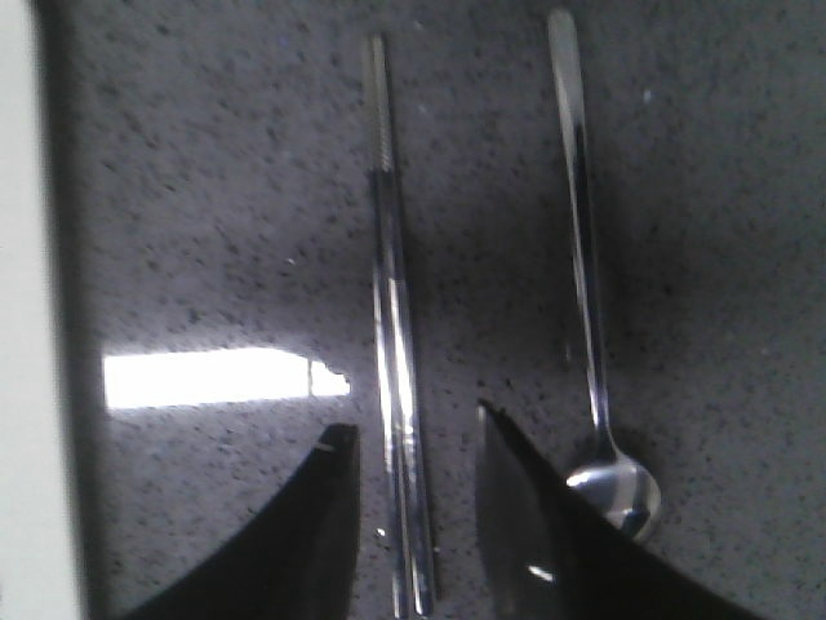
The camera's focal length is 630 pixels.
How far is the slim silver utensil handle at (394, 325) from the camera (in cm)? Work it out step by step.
Real size: about 1.1 cm
Opposite edges: (376, 327), (410, 325)
Size in the image = sqrt((410 - 376)^2 + (327 - 325)^2) = 34 px
Distance from the camera = focal length * real size / size in the image = 630 * 1.1 / 34 = 20.4 cm
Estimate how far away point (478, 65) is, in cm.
19.4
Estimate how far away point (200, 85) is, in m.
0.190
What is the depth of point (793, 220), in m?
0.205
